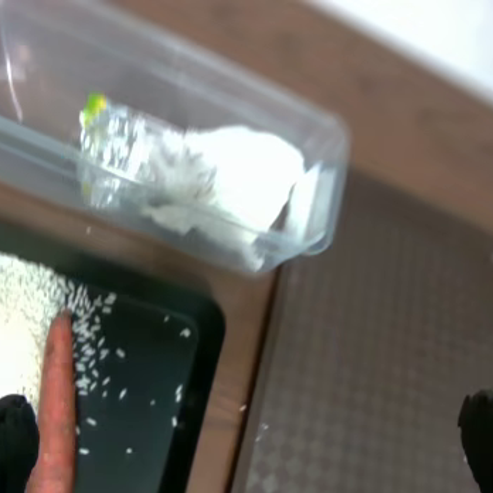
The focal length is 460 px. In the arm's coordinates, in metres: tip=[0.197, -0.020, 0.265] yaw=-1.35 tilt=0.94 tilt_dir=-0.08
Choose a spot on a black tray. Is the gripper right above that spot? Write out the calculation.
Black tray: pixel (121, 476)
Going straight down, the gripper lands at: (97, 446)
Error right in the picture ≈ 0.019 m
Error up in the picture ≈ -0.020 m
Picture right, in the arm's axes = (cos(yaw), sin(yaw)) = (cos(-1.35), sin(-1.35)) = (0.219, -0.976)
Picture up, in the arm's axes = (-sin(yaw), cos(yaw)) = (0.976, 0.219)
Move = error right × picture right + error up × picture up = 0.019 × (0.219, -0.976) + (-0.020) × (0.976, 0.219) = (-0.015, -0.023) m
New position = tip + move = (0.197, -0.020) + (-0.015, -0.023) = (0.182, -0.043) m
Length of the move = √((-0.015)² + (-0.023)²) = 0.027 m
Lined up (within 0.02 m)? 0.027 ≥ 0.02, so no
